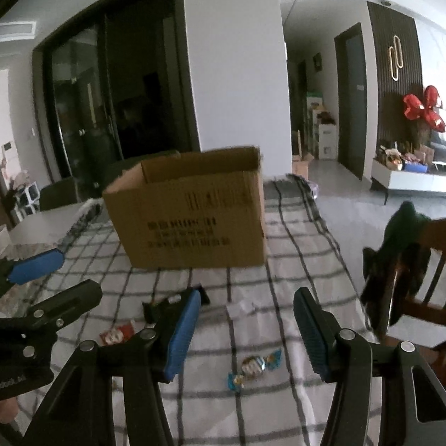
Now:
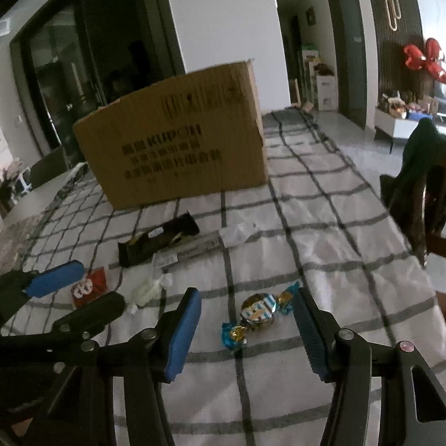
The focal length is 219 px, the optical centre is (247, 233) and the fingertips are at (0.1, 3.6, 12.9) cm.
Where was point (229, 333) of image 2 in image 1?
[232, 380]
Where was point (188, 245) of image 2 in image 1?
[203, 315]
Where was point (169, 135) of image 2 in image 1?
[189, 222]
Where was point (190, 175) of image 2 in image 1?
[202, 252]
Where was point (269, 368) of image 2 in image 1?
[258, 404]
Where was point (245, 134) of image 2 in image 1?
[250, 229]
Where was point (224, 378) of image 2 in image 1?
[228, 408]
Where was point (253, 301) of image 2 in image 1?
[250, 360]
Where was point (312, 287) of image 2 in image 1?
[290, 354]
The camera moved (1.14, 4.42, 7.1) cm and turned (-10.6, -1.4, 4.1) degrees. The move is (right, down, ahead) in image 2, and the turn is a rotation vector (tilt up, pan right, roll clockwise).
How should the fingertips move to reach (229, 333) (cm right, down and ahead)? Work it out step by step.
Same point in image 1: (232, 380)
Lens distortion: large, but it has little effect on this depth
Without the rotation = (232, 380) rotated by (10.6, 1.4, -4.1) degrees = (247, 328)
Shift in x = 247 - 229 = 18 px
Pixels from centre = 247 - 247 = 0 px
Depth = (focal length · move right - pixels from centre · move ahead) / shift = (219 · 1.14 - 0 · 7.1) / 18 = (249.66 - 0) / 18 = 249.66 / 18 = 13.9 cm
Right of the camera ≈ -1.2 cm
Down from the camera ≈ 6.9 cm
Offset = (right, down, depth) - fingertips = (-1.2, 6.9, 13.9) - (0.1, 3.6, 12.9) = (-1.3, 3.3, 1.0) cm
If I closed now, would that point be between the fingertips? no
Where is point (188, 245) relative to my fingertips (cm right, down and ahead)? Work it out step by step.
Same point in image 1: (203, 315)
Lens distortion: too large to triangulate
Estimated depth ≈ 19.3 cm
Right of the camera = (x - centre x) · depth / focal length = (188 - 247) · 19.3 / 219 = -5.2 cm
Down from the camera = (y - centre y) · depth / focal length = (245 - 233) · 19.3 / 219 = 1.1 cm
Offset = (right, down, depth) - fingertips = (-5.2, 1.1, 19.3) - (0.1, 3.6, 12.9) = (-5.3, -2.5, 6.4) cm
If I closed now, would that point be between the fingertips? no
